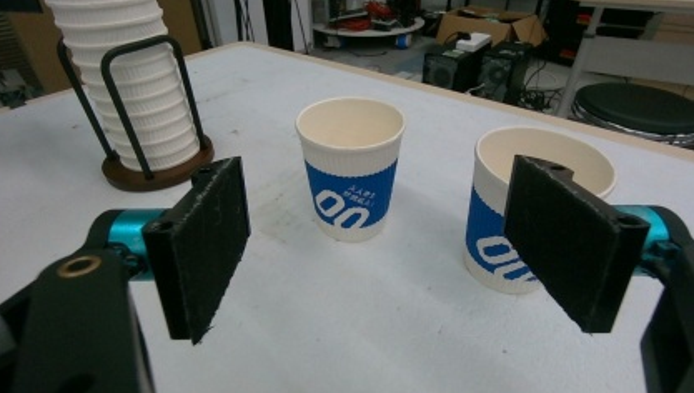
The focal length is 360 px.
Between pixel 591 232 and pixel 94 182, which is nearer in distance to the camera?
pixel 591 232

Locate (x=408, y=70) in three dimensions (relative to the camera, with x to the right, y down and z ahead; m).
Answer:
(0.427, -0.871, 2.504)

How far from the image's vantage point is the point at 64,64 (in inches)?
12.10

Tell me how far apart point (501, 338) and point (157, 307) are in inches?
8.68

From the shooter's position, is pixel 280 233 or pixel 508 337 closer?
pixel 508 337

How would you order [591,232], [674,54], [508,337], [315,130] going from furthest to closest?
[674,54] → [315,130] → [508,337] → [591,232]

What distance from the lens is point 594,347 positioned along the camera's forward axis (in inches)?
8.30

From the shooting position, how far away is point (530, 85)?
199.6cm

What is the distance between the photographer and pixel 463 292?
0.24m

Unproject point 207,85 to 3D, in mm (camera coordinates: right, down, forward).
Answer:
(-216, -171, 557)

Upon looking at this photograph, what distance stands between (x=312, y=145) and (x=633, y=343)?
0.746 feet

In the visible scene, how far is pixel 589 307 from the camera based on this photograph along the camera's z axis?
7.6 cm

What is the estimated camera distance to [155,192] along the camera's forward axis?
1.109 ft

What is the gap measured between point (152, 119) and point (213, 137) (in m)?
0.10

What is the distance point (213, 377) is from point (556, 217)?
0.20m

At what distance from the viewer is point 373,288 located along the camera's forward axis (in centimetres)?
24.7

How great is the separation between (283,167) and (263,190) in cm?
4.1

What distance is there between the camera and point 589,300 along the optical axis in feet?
0.25

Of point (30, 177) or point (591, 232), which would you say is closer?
point (591, 232)

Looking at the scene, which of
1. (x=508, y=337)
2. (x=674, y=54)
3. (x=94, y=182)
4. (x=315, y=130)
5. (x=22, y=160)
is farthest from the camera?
(x=674, y=54)

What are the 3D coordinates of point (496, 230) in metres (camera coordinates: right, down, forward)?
(0.090, 0.020, 0.215)

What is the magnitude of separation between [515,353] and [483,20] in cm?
258.3

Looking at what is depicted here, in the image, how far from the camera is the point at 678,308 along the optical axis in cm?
6.2
